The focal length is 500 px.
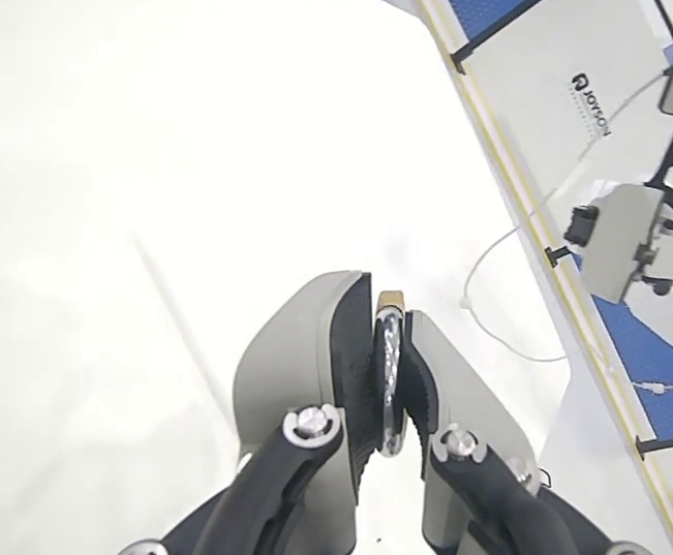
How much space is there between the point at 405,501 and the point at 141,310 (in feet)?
0.740

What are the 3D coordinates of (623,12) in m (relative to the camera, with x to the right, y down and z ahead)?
(1.583, -1.476, 2.647)

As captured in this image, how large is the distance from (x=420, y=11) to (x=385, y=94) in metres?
2.981

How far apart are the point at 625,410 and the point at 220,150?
12.318 feet

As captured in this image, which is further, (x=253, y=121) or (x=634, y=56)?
(x=634, y=56)

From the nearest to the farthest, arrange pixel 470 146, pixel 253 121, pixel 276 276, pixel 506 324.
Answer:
pixel 276 276
pixel 253 121
pixel 506 324
pixel 470 146

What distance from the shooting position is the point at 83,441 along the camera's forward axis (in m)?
0.210

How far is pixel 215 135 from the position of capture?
333 millimetres

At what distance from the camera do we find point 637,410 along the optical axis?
3207 millimetres

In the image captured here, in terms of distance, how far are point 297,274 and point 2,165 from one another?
17.1 cm

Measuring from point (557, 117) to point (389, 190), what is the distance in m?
2.967

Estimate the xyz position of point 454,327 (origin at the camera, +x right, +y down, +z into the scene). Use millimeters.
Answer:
(119, 50, 492)

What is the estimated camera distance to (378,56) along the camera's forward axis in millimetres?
567

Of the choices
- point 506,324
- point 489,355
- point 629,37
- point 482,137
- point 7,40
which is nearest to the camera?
point 7,40

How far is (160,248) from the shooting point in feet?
0.893

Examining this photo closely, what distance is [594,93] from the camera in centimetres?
283.1

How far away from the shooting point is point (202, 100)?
0.335 meters

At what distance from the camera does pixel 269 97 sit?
39.0cm

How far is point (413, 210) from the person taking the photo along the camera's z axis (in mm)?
507

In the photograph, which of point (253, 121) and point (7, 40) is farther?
point (253, 121)

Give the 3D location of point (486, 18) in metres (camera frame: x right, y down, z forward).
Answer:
(0.922, -1.601, 3.073)

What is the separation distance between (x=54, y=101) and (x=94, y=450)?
16.7 cm

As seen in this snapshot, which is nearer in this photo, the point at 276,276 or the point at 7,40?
the point at 7,40
